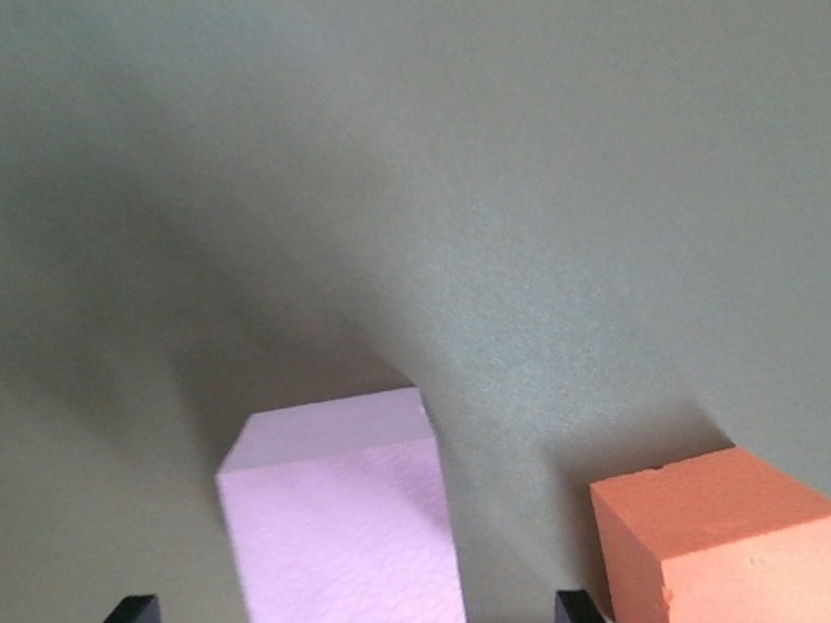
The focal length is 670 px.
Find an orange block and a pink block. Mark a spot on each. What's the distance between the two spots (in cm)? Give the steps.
Orange block: at (729, 559), depth ≈ 19.2 cm
Pink block: at (333, 494), depth ≈ 17.4 cm
Difference in the image plane ≈ 11.5 cm
Depth difference = 19.2 - 17.4 = 1.8 cm
Distance = √(difference in the image plane² + depth difference²) = √(11.5² + 1.8²) = 11.6 cm
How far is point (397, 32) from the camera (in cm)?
21.7
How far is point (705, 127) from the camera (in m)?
0.229
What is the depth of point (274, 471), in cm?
17.2
